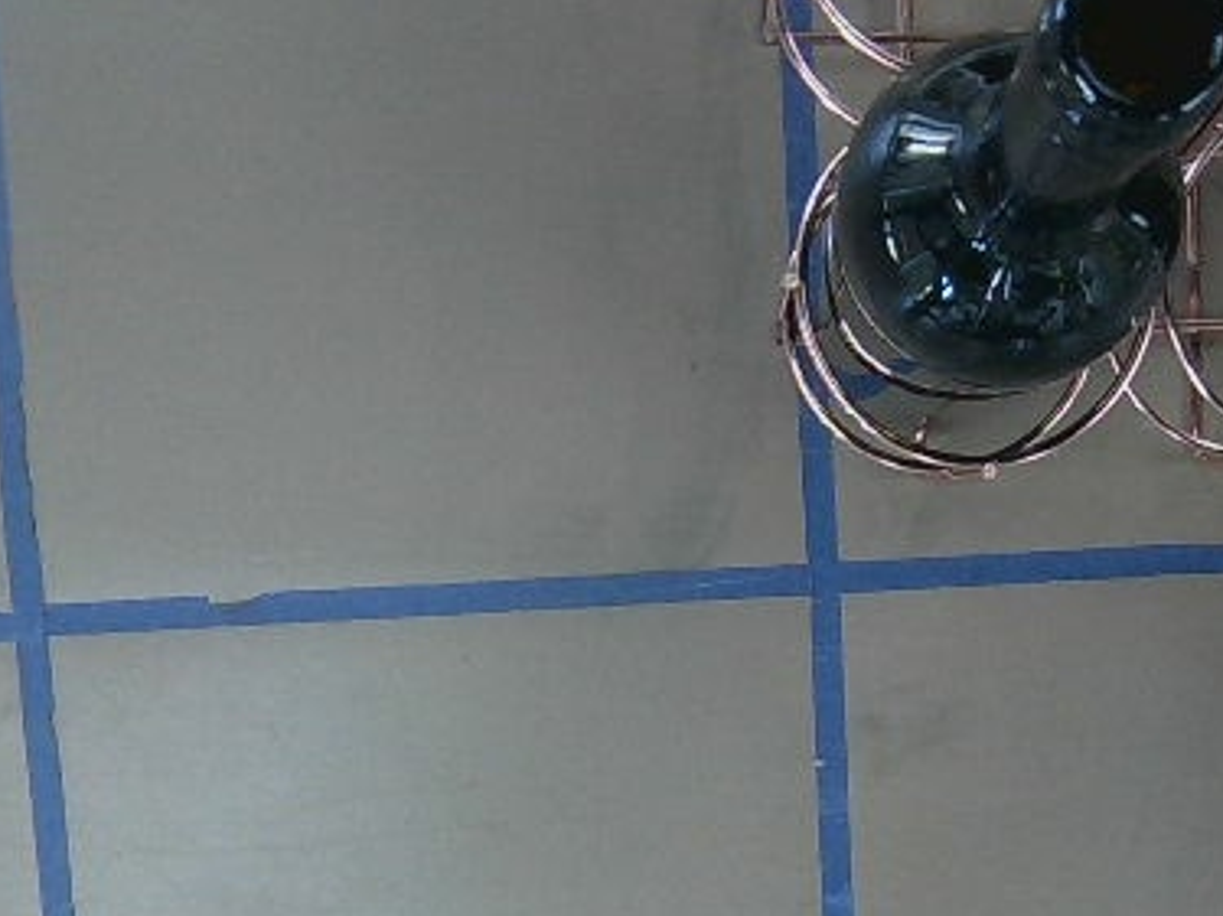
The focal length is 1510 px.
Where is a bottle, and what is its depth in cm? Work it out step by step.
Position in the image: (1009, 187)
Endpoints: (969, 39), (1144, 318)
Span in pixels = sqrt((1144 - 969)^2 + (318 - 39)^2) = 329 px
Actual span ≈ 6.5 cm
Depth = focal length * actual span / span in pixels = 1510 * 6.5 / 329 = 29.8 cm
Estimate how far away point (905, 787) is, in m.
0.48
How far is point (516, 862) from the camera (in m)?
0.48
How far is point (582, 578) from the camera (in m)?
0.47
